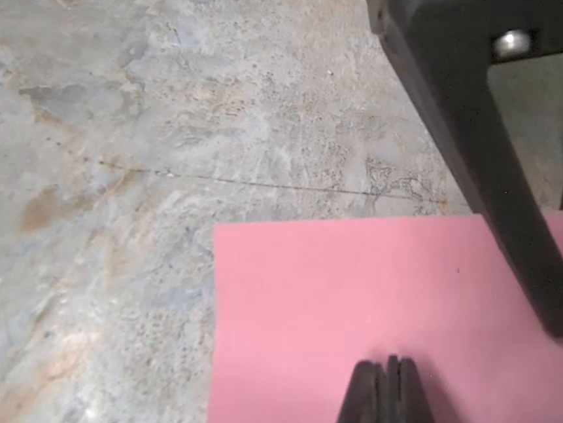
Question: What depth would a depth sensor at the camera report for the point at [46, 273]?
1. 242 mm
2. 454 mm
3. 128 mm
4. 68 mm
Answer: 3. 128 mm

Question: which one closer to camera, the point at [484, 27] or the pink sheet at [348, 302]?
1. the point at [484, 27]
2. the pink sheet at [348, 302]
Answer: 1. the point at [484, 27]

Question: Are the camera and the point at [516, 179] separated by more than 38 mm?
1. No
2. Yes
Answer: 2. Yes

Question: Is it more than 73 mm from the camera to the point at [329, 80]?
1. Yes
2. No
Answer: 1. Yes

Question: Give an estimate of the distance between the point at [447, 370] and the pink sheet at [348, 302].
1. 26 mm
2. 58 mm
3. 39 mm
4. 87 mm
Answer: 1. 26 mm

